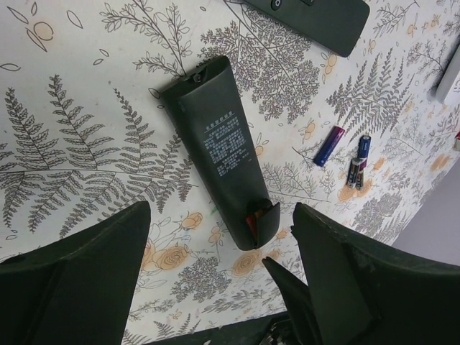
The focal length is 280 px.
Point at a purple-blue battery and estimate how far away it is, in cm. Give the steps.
Location: (336, 134)
Edges: (317, 164), (340, 127)
Size in the image = √((340 − 317)² + (164 − 127)²) = 44 px
Actual size ≈ 4.2 cm
Depth = focal length × actual size ÷ size in the image = 280 × 4.2 ÷ 44 = 26.7 cm
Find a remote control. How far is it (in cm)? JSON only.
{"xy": [334, 23], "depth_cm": 19.4}
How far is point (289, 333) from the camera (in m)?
0.509
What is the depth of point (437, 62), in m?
0.331
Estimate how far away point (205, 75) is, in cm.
16.2
